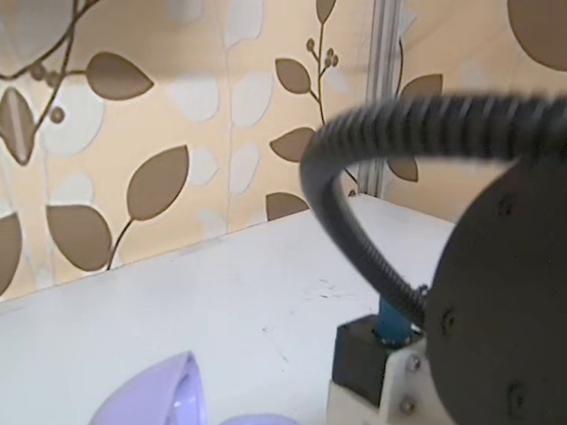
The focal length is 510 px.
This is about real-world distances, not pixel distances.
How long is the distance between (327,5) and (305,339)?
52.4 centimetres

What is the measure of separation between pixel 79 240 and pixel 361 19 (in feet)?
1.840

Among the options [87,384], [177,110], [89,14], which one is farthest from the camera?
[177,110]

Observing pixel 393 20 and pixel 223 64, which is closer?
pixel 223 64

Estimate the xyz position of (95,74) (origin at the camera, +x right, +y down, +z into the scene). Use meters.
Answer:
(-0.219, -0.147, 0.593)

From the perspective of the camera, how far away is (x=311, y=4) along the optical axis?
79.3 centimetres

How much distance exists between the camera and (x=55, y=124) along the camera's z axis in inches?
22.63

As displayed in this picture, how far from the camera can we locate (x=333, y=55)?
33.32 inches

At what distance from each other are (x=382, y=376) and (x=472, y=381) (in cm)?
10.2

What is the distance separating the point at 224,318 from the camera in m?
0.529

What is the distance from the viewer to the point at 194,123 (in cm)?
69.9

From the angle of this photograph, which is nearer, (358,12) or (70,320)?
(70,320)

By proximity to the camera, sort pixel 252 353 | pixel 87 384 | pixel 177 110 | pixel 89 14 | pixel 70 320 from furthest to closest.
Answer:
pixel 177 110 → pixel 89 14 → pixel 70 320 → pixel 252 353 → pixel 87 384

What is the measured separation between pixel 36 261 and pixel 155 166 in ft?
0.611

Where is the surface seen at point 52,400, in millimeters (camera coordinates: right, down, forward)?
(-192, 147, 402)

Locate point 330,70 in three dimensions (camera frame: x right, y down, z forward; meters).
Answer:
(0.074, -0.212, 0.852)

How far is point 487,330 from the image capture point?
0.352ft

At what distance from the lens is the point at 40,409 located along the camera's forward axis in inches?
15.41

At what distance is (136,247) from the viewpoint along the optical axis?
678mm

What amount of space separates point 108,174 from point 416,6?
0.565 m

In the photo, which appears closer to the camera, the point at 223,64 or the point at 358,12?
the point at 223,64

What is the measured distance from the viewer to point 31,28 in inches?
21.11
